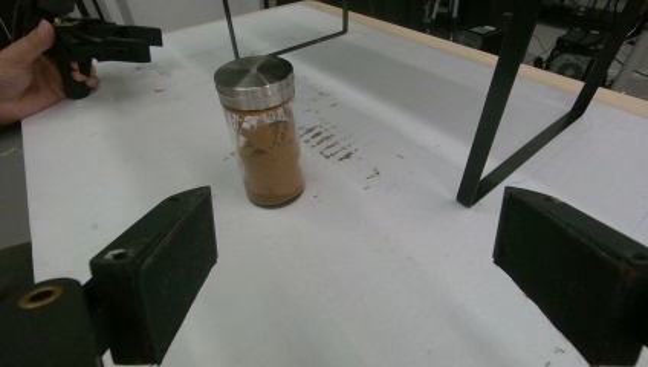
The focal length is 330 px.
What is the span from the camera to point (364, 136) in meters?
0.32

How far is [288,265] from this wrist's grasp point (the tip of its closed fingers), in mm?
117

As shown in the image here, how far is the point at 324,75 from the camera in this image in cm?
42.8

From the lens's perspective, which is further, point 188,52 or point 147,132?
point 188,52

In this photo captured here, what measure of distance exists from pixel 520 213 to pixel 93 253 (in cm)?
25.9

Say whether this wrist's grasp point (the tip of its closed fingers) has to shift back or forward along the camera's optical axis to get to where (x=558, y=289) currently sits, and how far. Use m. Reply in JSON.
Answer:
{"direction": "back", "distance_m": 0.036}

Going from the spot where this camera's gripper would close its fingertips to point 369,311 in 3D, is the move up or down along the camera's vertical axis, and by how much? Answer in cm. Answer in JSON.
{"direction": "down", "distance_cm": 6.5}

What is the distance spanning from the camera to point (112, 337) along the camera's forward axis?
64mm

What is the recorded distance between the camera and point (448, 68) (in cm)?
42.9

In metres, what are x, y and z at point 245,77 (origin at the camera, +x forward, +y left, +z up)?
(0.197, 0.046, 0.064)

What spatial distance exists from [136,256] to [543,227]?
9.1 centimetres

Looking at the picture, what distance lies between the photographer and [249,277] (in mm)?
210

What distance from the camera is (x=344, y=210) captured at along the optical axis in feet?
0.82

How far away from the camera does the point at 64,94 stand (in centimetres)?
40.9

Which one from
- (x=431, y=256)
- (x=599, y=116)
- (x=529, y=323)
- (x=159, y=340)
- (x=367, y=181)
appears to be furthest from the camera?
(x=599, y=116)

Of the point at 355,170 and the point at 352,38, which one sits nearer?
the point at 355,170

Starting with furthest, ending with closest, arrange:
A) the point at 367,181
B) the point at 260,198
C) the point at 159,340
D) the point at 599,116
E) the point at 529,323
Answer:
the point at 599,116 → the point at 367,181 → the point at 260,198 → the point at 529,323 → the point at 159,340

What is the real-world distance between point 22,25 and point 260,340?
41.1 centimetres

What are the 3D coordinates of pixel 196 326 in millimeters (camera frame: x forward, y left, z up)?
(188, 72, -81)

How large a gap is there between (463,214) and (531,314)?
77mm

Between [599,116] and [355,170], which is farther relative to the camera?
[599,116]

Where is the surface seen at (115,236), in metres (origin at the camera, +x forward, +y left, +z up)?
(0.241, 0.151, -0.038)

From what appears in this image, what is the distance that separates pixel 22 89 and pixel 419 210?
438 millimetres

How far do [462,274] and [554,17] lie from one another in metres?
3.12

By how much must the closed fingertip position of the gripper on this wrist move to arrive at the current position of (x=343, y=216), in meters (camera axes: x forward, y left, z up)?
(0.133, -0.006, -0.016)

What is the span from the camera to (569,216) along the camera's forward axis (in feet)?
0.26

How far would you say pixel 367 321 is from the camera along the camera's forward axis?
186 millimetres
